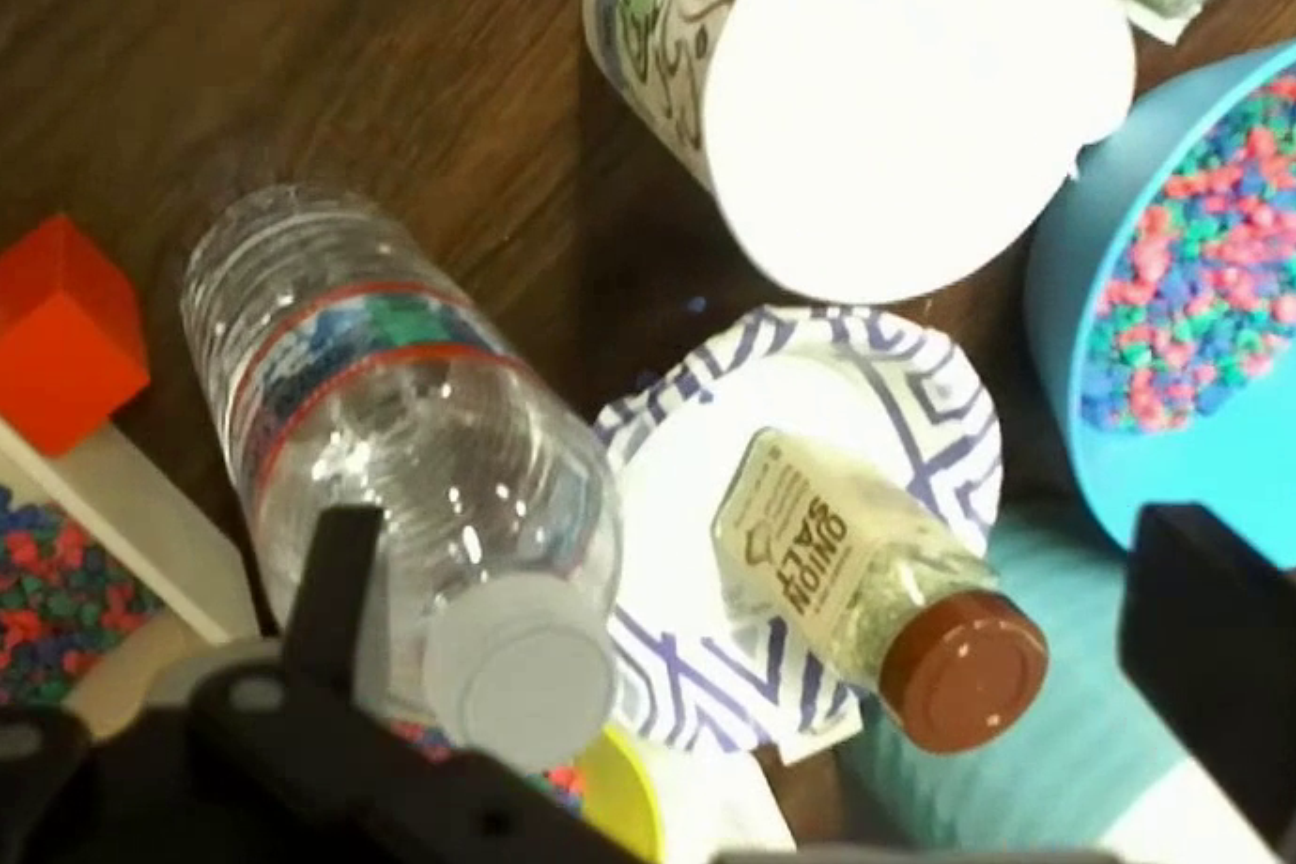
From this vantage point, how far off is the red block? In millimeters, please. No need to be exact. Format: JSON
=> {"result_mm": 301}
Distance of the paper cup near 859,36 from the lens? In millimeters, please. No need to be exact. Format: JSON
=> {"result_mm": 266}
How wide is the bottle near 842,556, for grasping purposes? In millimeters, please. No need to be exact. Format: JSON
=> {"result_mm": 52}
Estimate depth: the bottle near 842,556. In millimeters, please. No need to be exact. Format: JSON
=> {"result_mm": 382}
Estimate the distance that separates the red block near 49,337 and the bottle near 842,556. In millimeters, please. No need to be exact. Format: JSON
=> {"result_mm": 217}
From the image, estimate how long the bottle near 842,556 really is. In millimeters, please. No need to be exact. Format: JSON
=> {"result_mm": 112}
